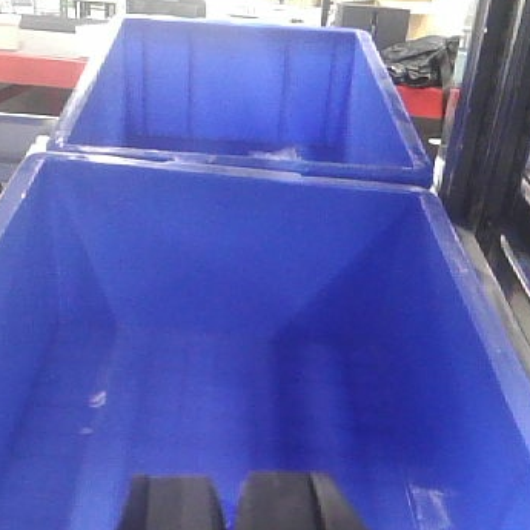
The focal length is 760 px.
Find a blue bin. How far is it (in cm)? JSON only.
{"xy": [286, 99], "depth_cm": 107.3}
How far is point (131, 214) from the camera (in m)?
0.681
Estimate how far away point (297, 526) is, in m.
0.099
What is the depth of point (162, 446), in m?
0.611
